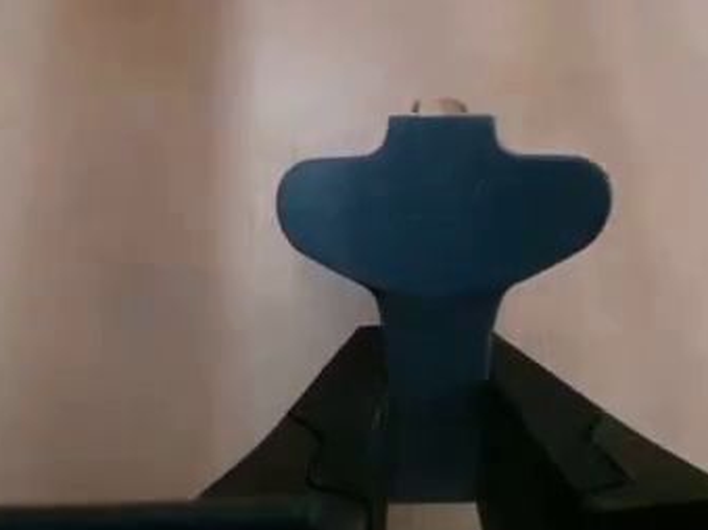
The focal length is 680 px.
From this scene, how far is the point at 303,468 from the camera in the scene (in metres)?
0.064

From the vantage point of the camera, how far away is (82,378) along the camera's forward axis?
11.7 cm

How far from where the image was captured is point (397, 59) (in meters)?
0.132

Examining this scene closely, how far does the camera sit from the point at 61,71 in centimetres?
13.6

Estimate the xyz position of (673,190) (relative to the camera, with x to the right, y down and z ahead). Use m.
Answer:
(0.058, -0.013, 0.121)

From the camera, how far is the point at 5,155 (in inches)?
5.16

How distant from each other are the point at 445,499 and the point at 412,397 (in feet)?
0.050

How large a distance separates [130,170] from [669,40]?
108 millimetres

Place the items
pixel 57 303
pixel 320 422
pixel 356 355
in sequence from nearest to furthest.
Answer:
1. pixel 320 422
2. pixel 356 355
3. pixel 57 303

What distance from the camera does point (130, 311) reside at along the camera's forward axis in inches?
4.74

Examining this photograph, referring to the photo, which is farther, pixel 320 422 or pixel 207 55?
pixel 207 55

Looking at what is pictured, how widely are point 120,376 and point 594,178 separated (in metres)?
0.083

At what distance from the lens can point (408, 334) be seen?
0.085 metres

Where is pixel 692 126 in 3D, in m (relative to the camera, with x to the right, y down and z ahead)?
(0.064, -0.026, 0.125)

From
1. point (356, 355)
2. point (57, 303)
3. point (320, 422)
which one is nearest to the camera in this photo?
point (320, 422)

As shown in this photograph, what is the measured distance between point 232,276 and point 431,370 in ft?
0.157

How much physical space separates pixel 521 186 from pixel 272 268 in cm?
5.5

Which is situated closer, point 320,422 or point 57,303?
point 320,422

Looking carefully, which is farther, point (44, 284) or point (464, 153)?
point (44, 284)

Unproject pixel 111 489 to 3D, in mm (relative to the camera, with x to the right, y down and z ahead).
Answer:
(-39, 36, 112)

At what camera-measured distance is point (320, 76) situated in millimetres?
132

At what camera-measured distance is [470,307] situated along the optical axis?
0.082 meters

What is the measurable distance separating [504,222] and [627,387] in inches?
1.94
